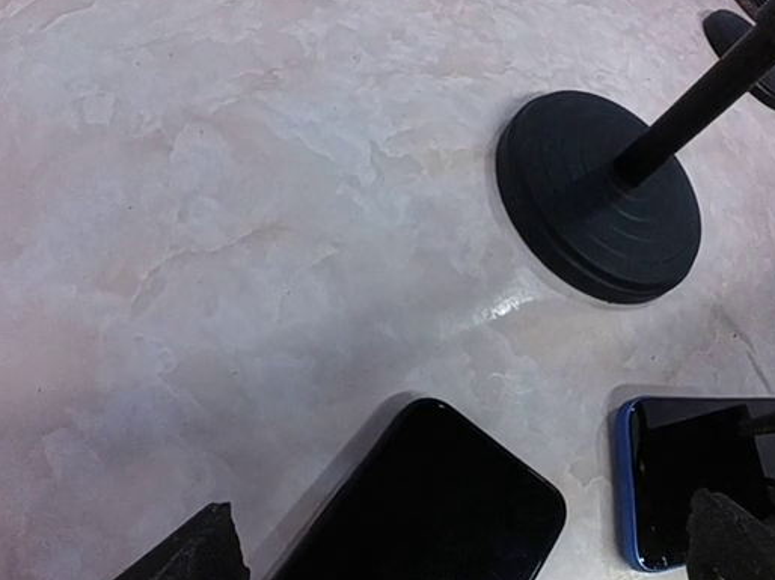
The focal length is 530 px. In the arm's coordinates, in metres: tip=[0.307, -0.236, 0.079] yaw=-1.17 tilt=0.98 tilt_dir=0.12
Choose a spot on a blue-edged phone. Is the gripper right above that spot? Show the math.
Blue-edged phone: pixel (670, 458)
Spot straight below the gripper: (383, 530)
Gap right in the picture ≈ 0.115 m
Gap up in the picture ≈ 0.022 m
Picture right, in the arm's axes = (cos(yaw), sin(yaw)) = (cos(-1.17), sin(-1.17)) = (0.390, -0.921)
Picture up, in the arm's axes = (-sin(yaw), cos(yaw)) = (0.921, 0.390)
Move = gap right · picture right + gap up · picture up = 0.115 · (0.390, -0.921) + 0.022 · (0.921, 0.390) = (0.065, -0.097) m
Target = tip + move = (0.307, -0.236) + (0.065, -0.097) = (0.372, -0.333) m
Distance to move = √(0.065² + (-0.097)²) = 0.117 m
Lined up (within 0.02 m)? 0.117 ≥ 0.02, so no
